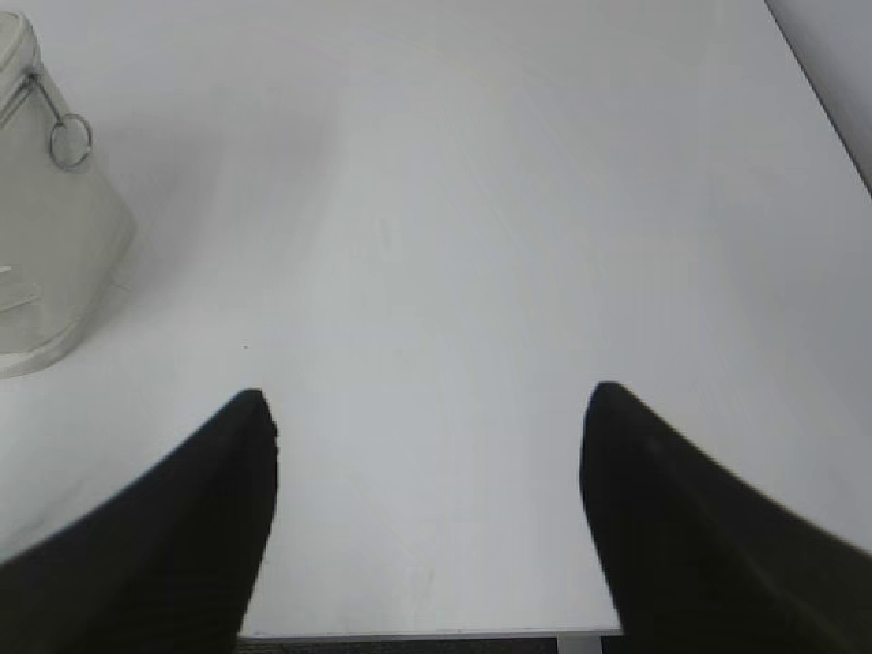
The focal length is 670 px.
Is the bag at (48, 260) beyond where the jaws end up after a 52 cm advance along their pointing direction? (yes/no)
no
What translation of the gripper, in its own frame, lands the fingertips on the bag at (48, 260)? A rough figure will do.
Move the gripper 20 cm to the left, 5 cm down and 23 cm forward.
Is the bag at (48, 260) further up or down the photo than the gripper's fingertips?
In the photo, the bag at (48, 260) appears further up.
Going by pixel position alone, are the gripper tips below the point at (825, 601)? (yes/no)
No.
